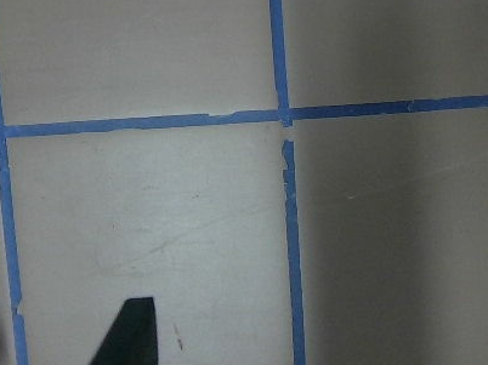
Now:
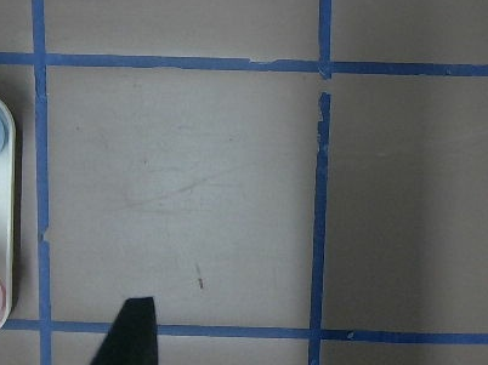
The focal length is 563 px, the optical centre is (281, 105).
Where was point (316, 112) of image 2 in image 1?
[280, 160]
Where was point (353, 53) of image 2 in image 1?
[312, 99]
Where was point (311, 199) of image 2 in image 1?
[284, 249]
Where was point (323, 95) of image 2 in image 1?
[286, 143]
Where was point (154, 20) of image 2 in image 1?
[110, 83]
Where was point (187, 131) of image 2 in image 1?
[153, 191]
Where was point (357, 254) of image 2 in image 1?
[336, 300]
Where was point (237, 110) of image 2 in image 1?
[201, 166]
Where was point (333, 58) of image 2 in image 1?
[292, 105]
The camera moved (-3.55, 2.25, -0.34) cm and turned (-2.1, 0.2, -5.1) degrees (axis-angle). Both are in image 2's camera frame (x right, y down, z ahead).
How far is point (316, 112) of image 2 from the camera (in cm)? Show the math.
Match in image 1: (280, 160)
Lens distortion: small
Without the rotation = (280, 160) rotated by (2.1, -0.2, 5.1) degrees = (274, 139)
Disparity in x = 274 - 316 = -42 px
Pixels from centre = 274 - 281 = -7 px
Depth = (focal length * move right - pixels from centre * move ahead) / disparity = (563 * (-3.55) - (-7) * (-0.34)) / (-42) = (-1998.65 - 2.38) / (-42) = -2001.03 / (-42) = 47.6 cm
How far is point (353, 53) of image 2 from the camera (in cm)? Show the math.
Match in image 1: (312, 99)
Lens distortion: small
Without the rotation = (312, 99) rotated by (2.1, -0.2, 5.1) degrees = (311, 81)
Disparity in x = 311 - 353 = -42 px
Pixels from centre = 311 - 281 = 30 px
Depth = (focal length * move right - pixels from centre * move ahead) / disparity = (563 * (-3.55) - 30 * (-0.34)) / (-42) = (-1998.65 - (-10.2)) / (-42) = -1988.45 / (-42) = 47.3 cm
